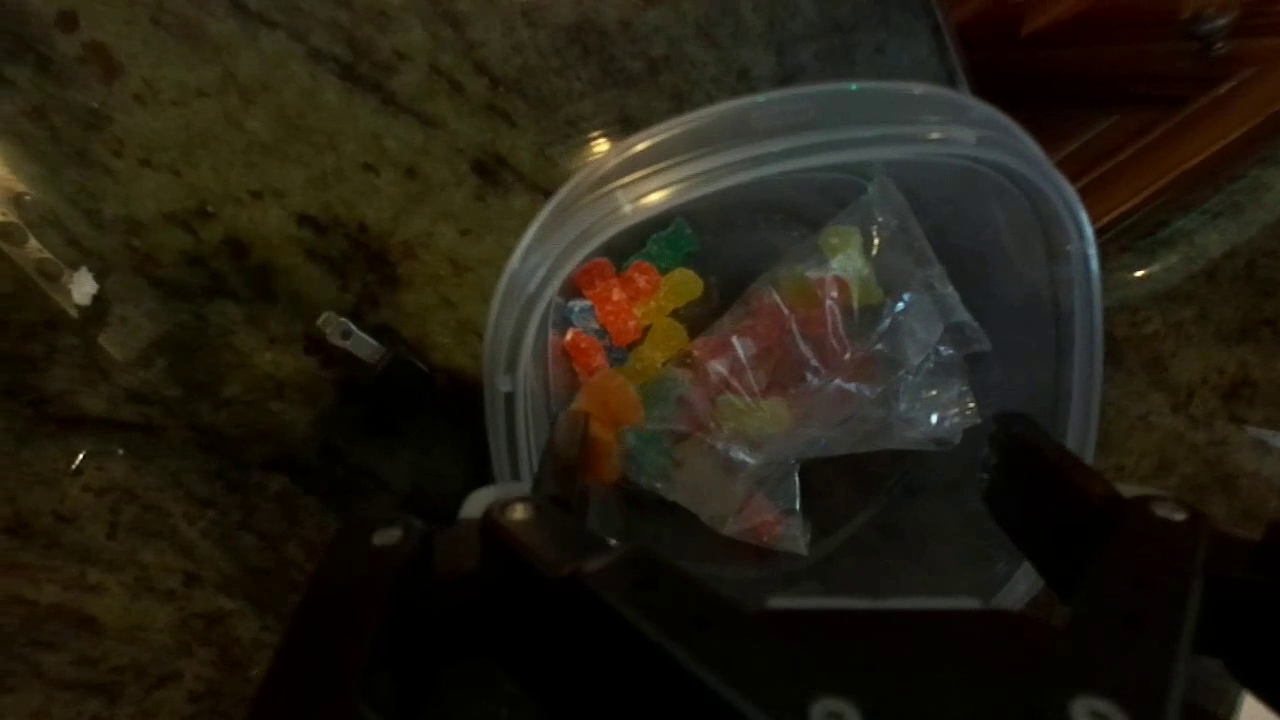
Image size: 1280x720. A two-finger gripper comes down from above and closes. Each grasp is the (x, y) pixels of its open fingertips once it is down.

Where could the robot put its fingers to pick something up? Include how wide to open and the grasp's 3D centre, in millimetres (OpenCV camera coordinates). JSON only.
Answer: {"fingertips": [[341, 375], [443, 323]], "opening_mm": 36, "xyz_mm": [-81, -4, 233]}

